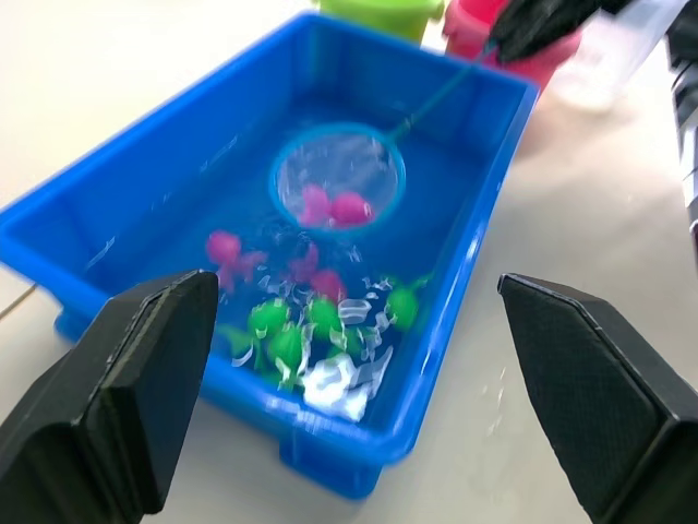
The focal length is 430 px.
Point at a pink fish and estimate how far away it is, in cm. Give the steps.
Location: (325, 281)
Opposite edges: (317, 273), (343, 299)
Apparent size = sqrt((343 - 317)^2 + (299 - 273)^2) = 37 px
Real size: about 2.1 cm
Depth = focal length * real size / apparent size = 430 * 2.1 / 37 = 24.4 cm
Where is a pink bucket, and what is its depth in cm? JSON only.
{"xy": [464, 16], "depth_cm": 36.1}
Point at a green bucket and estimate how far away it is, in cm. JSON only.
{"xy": [404, 19], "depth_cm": 37.5}
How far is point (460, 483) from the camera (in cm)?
20.0
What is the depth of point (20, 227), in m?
0.182
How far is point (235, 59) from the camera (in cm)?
27.4
